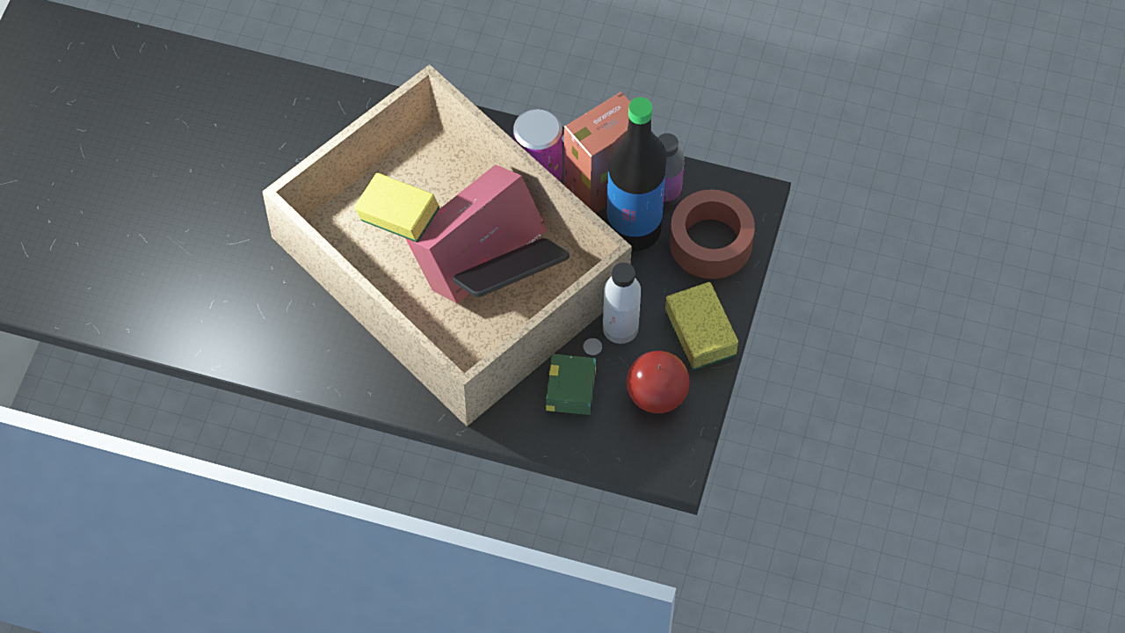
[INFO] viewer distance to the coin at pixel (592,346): 11 feet
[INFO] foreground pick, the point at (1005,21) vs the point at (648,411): The point at (648,411)
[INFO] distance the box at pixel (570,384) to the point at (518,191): 1 foot
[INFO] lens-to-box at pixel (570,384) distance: 11 feet
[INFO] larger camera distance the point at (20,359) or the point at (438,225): The point at (20,359)
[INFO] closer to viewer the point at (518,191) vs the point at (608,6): The point at (518,191)
